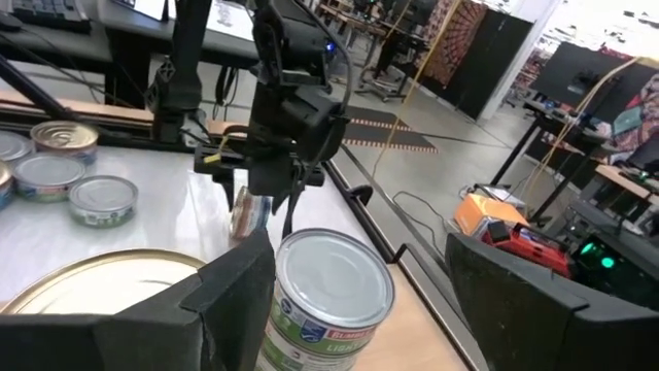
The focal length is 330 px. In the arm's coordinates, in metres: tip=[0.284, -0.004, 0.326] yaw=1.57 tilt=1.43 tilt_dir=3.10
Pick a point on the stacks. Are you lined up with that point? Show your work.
Stacks: pixel (324, 289)
Spot straight below the gripper: below the image
Offset right in the image ≈ 0.012 m
Offset up in the image ≈ 0.067 m
Image right, in the arm's axes = (cos(yaw), sin(yaw)) = (cos(1.57), sin(1.57)) = (0.001, 1.000)
Image up, in the arm's axes = (-sin(yaw), cos(yaw)) = (-1.000, 0.001)
Move = offset right × image right + offset up × image up = 0.012 × (0.001, 1.000) + 0.067 × (-1.000, 0.001) = (-0.067, 0.012) m
New position = tip + move = (0.284, -0.004) + (-0.067, 0.012) = (0.217, 0.008) m
Distance to move = √((-0.067)² + 0.012²) = 0.068 m
Lined up (within 0.02 m)? 0.068 ≥ 0.02, so no
